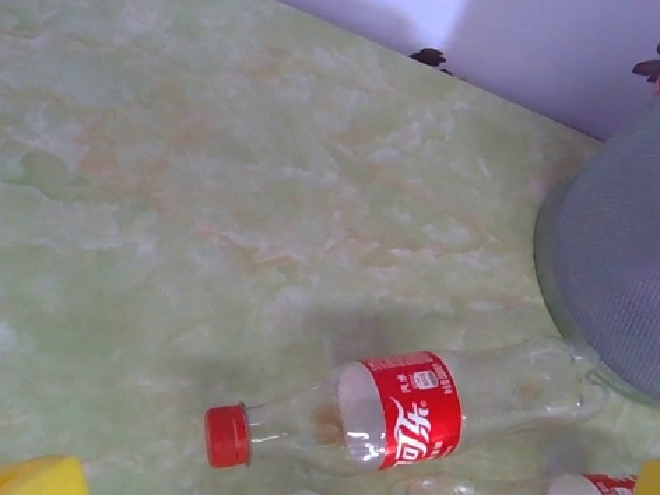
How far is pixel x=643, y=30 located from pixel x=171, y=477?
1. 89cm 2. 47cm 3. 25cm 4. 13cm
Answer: 2
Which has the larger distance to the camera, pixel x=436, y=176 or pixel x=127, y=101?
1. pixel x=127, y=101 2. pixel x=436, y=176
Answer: 2
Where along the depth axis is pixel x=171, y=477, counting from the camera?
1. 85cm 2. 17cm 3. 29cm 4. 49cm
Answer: 3
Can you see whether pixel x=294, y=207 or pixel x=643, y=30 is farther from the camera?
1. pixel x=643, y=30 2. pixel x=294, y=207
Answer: 1
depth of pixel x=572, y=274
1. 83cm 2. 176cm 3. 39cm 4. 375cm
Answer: 3
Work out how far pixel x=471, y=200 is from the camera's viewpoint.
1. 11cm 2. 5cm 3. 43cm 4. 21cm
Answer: 3
